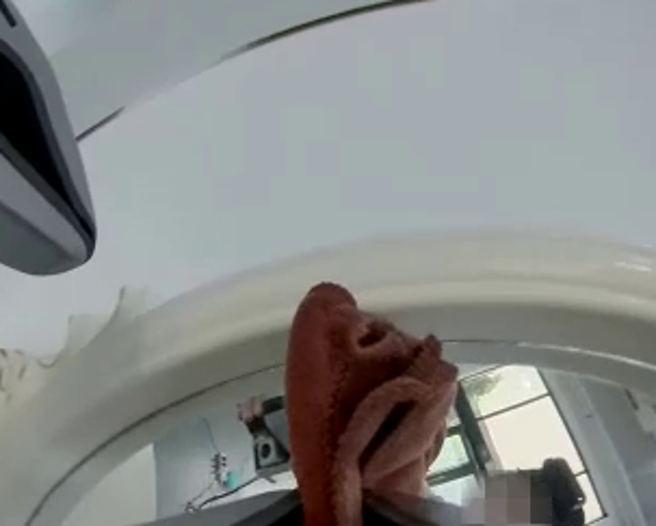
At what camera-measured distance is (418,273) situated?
0.144 metres

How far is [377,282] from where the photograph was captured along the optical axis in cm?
14.7

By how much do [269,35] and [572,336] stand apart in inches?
38.03

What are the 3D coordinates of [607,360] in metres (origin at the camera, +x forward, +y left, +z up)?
(0.113, -0.124, -0.039)

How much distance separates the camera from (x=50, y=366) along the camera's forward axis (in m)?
0.188

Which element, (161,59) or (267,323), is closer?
(267,323)

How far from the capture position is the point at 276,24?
0.783 metres

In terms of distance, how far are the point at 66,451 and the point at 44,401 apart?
36 mm

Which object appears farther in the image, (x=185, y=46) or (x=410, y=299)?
(x=185, y=46)

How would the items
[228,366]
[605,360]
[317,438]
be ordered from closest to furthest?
[317,438], [605,360], [228,366]

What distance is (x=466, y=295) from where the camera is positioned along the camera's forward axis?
130mm

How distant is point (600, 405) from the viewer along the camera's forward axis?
422.1 cm

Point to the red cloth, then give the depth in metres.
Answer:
(349, 410), 0.098 metres

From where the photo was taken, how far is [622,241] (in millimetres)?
125

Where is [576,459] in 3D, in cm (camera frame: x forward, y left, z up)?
(417.4, -439.7, -329.6)

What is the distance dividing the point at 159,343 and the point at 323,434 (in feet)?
0.379

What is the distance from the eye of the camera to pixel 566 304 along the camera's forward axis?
11.4 cm

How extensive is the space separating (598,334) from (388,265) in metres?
0.098
